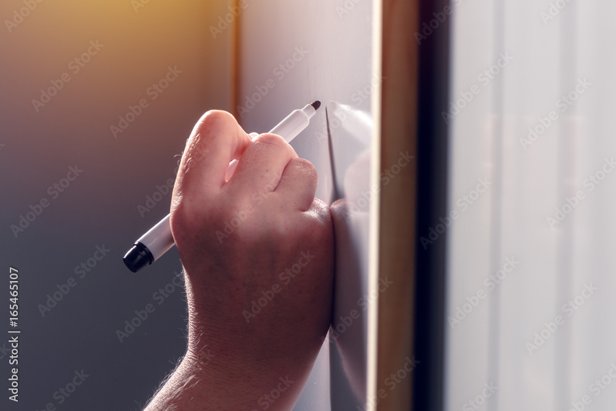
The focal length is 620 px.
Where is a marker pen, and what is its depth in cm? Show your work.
Position in the image: (163, 228)
Edges: (126, 265), (318, 101)
Apparent size = sqrt((318 - 126)^2 + (265 - 101)^2) = 253 px
Actual size: about 12.3 cm
Distance = focal length * actual size / apparent size = 620 * 12.3 / 253 = 30.1 cm
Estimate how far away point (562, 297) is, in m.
0.163
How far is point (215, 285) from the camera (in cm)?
27.2
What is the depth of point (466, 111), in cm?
19.0
